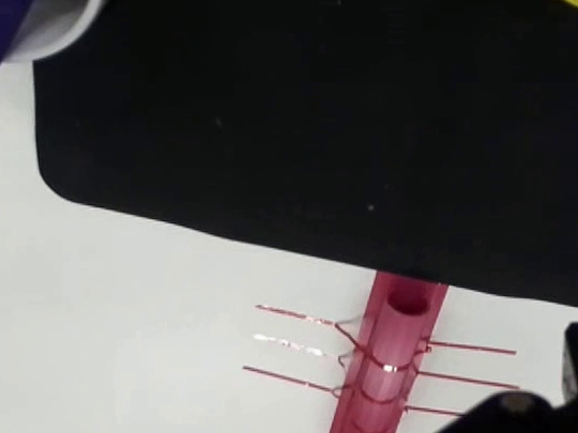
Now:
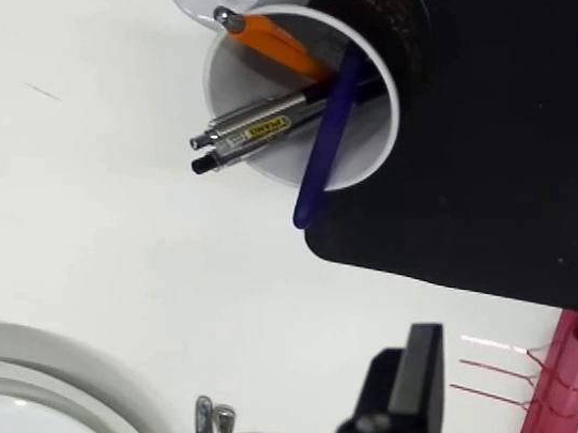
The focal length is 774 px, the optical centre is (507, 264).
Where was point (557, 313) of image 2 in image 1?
[370, 276]
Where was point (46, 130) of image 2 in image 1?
out of view
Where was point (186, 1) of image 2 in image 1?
out of view
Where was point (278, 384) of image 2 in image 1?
[19, 369]
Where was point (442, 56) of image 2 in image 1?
out of view
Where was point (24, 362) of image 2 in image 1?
out of view
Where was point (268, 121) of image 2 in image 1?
out of view
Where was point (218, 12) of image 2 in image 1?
out of view
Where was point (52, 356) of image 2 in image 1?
out of view
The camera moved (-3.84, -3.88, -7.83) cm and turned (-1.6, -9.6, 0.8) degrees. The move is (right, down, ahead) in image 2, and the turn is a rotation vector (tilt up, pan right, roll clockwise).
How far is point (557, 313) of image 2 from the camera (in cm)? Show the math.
Same point in image 1: (370, 276)
Lens distortion: small
Without the rotation = (370, 276) rotated by (1.6, 9.6, -0.8) degrees = (501, 255)
Parallax in y = 255 - 313 = -58 px
Pixels from centre = 255 - 264 = -9 px
Depth = (focal length * move down - pixels from centre * move ahead) / parallax = (774 * (-3.88) - (-9) * (-7.83)) / (-58) = (-3003.12 - 70.47) / (-58) = -3073.59 / (-58) = 53.0 cm
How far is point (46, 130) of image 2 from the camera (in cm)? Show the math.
Same point in image 1: out of view, so can't triangulate
Depth by eye ~ 48.5 cm
